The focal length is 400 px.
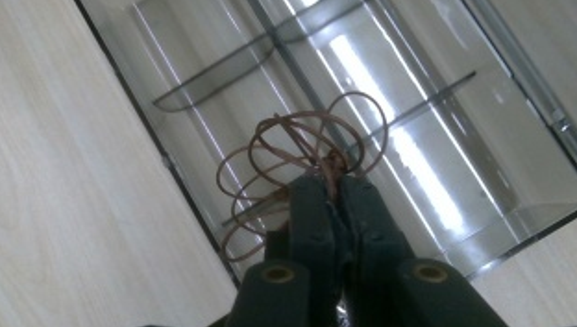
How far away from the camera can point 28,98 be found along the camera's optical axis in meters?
0.202

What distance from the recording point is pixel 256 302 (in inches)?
2.45

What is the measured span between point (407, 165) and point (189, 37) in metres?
0.121

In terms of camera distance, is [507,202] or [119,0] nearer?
[507,202]

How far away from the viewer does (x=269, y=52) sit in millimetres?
189

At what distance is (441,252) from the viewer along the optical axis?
7.06 inches

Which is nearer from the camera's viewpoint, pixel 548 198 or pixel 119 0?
pixel 548 198

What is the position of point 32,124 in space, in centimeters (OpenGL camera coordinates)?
(-12.7, 1.9, -20.1)

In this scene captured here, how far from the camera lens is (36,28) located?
206 mm

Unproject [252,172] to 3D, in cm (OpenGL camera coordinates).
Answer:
(-1.7, -0.5, -18.9)

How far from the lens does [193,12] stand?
0.200 meters

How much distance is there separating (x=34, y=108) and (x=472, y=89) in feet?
0.696

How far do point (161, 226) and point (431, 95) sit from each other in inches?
5.53

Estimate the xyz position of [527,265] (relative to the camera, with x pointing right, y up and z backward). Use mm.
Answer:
(108, -46, -177)

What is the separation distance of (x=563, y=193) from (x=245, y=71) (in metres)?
0.151

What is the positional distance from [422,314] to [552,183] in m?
0.153

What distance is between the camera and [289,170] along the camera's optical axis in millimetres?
189

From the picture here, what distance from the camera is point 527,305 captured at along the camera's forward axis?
0.575ft

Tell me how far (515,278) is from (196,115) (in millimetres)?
165

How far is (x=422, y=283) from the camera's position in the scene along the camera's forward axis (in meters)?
0.067
